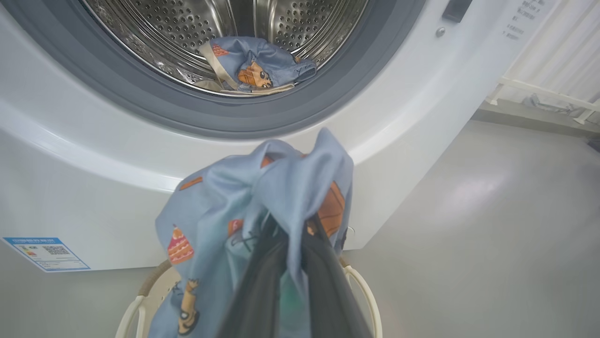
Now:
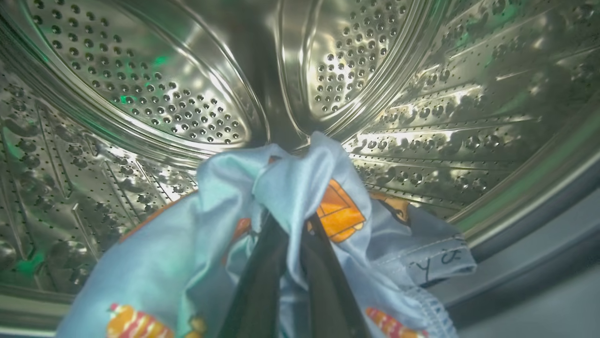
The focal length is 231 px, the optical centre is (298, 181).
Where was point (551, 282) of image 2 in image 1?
[333, 66]
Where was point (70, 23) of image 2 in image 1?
out of view
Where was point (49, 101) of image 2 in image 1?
out of view
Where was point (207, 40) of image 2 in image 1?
out of view
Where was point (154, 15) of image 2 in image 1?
out of view
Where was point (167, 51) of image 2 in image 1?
out of view
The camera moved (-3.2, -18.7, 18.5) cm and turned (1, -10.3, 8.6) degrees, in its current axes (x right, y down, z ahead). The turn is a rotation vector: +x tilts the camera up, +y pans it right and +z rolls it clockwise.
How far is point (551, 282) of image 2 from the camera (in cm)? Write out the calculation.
Match in image 1: (333, 66)
Lens distortion: too large to triangulate
Depth ≈ 8.8 cm
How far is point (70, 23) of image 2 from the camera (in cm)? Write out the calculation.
Match in image 1: out of view, so can't triangulate
Depth ≈ 24.0 cm
